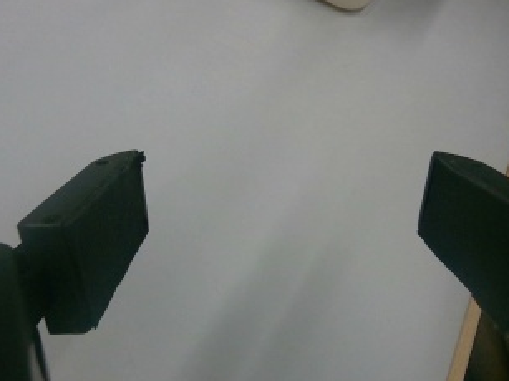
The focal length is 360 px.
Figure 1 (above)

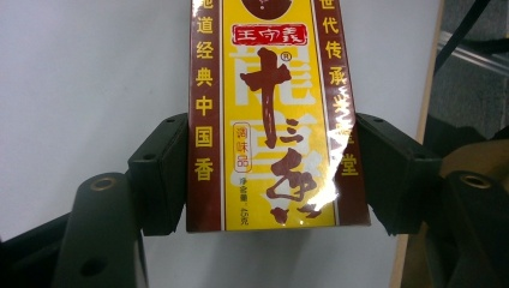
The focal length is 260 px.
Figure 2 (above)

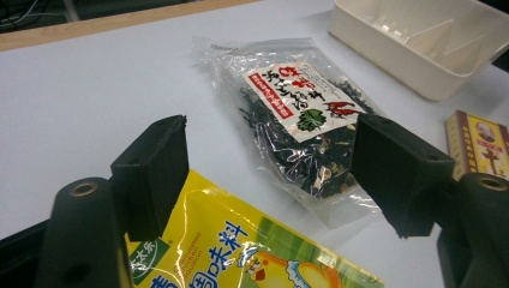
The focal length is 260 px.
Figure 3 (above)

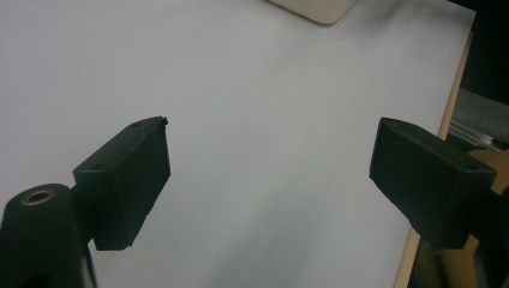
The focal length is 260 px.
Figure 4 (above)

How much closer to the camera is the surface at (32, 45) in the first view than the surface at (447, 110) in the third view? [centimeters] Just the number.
8.0
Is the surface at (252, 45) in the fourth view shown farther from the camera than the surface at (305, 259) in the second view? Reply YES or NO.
YES.
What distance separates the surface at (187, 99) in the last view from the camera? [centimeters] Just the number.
24.9
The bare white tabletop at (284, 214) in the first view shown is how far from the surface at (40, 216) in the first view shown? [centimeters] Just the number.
15.8
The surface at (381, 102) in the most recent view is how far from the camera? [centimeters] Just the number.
27.3
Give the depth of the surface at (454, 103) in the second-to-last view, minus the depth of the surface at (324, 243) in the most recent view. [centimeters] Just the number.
19.1
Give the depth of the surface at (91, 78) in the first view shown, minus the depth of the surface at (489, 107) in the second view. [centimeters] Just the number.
-75.7
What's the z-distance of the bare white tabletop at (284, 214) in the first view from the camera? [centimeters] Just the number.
21.7
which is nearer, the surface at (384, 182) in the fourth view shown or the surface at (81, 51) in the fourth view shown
surface at (384, 182) in the fourth view shown
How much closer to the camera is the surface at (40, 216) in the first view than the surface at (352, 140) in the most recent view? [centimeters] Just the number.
16.8
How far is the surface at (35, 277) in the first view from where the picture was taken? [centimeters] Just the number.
7.0
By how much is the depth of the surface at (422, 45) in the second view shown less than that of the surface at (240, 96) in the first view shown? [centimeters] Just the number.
10.2
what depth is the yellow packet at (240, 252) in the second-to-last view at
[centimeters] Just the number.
18.4
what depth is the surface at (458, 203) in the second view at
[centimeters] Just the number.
5.0
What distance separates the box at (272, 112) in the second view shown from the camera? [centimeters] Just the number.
8.4
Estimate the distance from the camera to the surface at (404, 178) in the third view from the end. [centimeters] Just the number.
6.2
